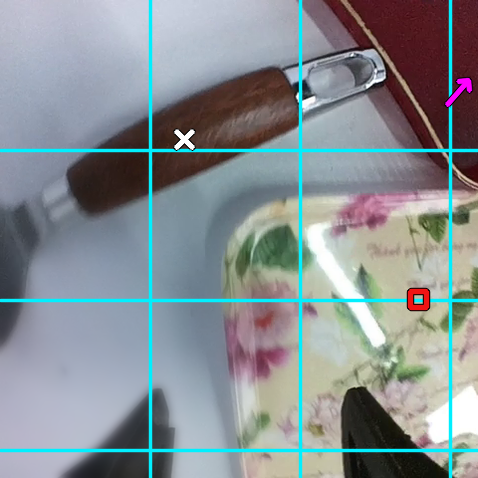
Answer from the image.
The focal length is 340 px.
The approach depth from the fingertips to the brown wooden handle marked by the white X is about 1.5 in.
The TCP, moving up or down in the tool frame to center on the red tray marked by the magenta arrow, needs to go 3.8 in up.
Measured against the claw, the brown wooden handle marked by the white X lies left.
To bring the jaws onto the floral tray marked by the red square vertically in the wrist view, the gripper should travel 0.1 in up.
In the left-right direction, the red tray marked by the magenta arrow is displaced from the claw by 3.8 in to the right.
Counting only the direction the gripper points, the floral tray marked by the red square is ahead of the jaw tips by 1.9 in.
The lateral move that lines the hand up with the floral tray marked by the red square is 2.7 in to the right.
